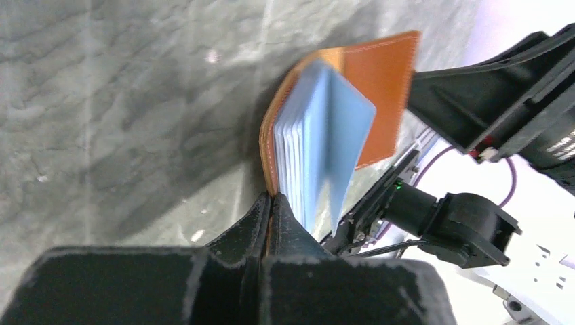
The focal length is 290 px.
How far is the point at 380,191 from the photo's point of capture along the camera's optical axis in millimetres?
398

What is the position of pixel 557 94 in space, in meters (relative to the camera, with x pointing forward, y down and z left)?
(0.184, -0.045, -0.172)

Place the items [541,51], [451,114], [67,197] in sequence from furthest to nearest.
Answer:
[451,114], [541,51], [67,197]

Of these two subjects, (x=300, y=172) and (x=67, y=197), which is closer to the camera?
(x=67, y=197)

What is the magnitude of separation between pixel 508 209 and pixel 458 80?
53.6 cm

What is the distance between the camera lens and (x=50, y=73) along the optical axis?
0.085 metres

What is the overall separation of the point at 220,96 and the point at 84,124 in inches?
2.20

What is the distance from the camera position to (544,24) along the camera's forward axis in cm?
43.8

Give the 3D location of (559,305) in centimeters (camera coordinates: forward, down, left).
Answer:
(32.4, 15.8, -30.3)

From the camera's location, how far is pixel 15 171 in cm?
8.8

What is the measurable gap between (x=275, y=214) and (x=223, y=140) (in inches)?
2.23

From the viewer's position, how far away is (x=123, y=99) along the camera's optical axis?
0.103 meters

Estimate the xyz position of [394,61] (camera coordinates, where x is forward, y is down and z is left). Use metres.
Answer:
(0.189, -0.067, -0.070)

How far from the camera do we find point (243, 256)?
0.234 feet

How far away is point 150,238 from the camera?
0.138 meters

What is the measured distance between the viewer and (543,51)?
0.593ft

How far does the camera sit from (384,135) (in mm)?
219

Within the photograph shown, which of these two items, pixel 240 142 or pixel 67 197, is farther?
pixel 240 142

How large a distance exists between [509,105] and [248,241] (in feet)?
0.679

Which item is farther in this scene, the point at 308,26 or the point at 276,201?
the point at 308,26

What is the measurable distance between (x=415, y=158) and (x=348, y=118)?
361 mm

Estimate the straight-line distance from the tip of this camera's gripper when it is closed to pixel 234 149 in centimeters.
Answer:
3.4

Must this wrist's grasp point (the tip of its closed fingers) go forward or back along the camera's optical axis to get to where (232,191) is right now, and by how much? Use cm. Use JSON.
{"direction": "forward", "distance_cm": 2.0}

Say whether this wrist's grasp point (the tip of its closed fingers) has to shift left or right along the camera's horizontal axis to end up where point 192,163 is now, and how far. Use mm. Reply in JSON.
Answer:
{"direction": "left", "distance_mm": 38}

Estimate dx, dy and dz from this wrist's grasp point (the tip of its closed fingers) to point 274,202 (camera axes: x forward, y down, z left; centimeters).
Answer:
(-2.3, -0.1, -0.1)

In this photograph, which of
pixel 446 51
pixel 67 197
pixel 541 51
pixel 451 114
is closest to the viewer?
pixel 67 197
